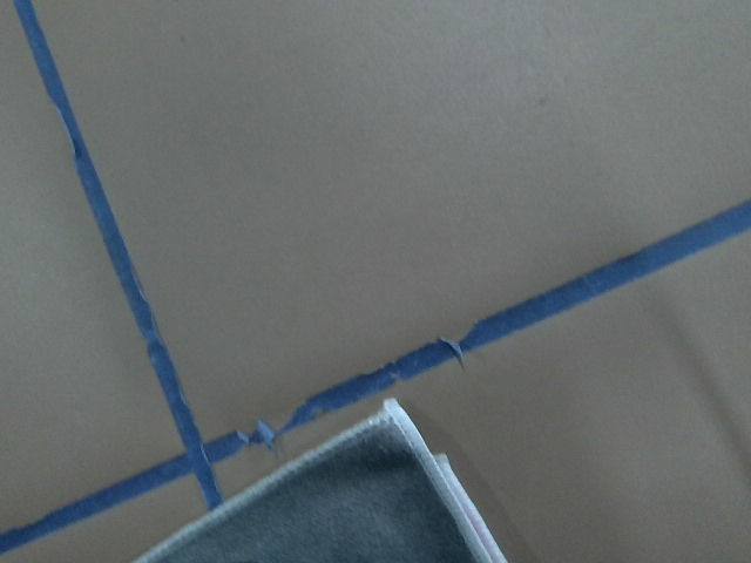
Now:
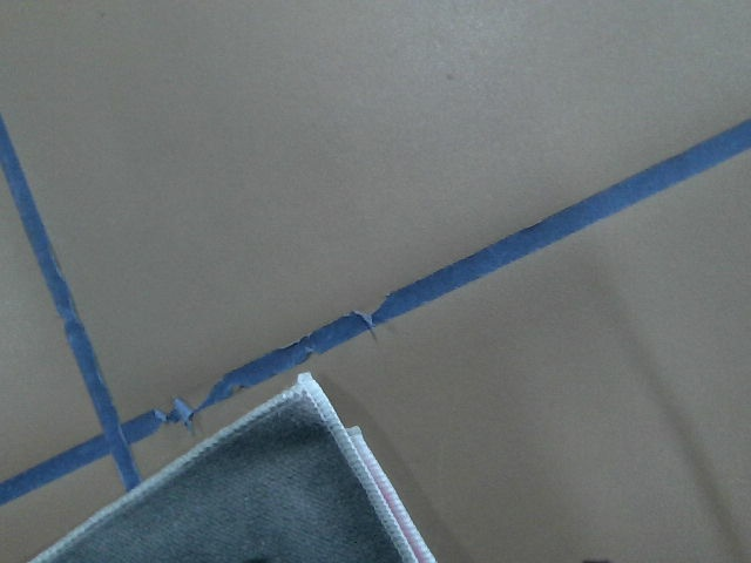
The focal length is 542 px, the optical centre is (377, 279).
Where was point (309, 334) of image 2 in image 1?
[394, 361]
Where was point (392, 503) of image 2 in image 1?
[480, 533]
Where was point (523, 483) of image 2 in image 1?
[616, 517]
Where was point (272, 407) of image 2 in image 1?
[358, 433]
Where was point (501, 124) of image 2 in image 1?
[595, 151]
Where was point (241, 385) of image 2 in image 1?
[324, 409]
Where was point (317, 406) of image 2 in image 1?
[404, 433]
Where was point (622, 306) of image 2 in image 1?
[722, 340]
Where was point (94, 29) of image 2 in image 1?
[174, 50]
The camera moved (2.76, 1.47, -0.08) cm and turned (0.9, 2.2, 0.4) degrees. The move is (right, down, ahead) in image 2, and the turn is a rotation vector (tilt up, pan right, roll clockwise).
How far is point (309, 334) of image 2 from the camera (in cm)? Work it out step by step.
In image 1: (394, 361)
Lens distortion: small
Corrected for the turn = (394, 361) rotated by (-0.9, -2.2, -0.4) degrees = (374, 370)
Shift in x = 374 - 309 = 65 px
Pixels from centre = 374 - 377 = -3 px
Depth = (focal length * move right - pixels from centre * move ahead) / shift = (542 * 2.76 - (-3) * (-0.08)) / 65 = (1495.92 - 0.24) / 65 = 1495.68 / 65 = 23.0 cm
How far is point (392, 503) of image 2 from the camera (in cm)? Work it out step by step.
In image 1: (480, 533)
Lens distortion: small
Corrected for the turn = (480, 533) rotated by (-0.9, -2.2, -0.4) degrees = (461, 541)
Shift in x = 461 - 392 = 69 px
Pixels from centre = 461 - 377 = 84 px
Depth = (focal length * move right - pixels from centre * move ahead) / shift = (542 * 2.76 - 84 * (-0.08)) / 69 = (1495.92 - (-6.72)) / 69 = 1502.64 / 69 = 21.8 cm
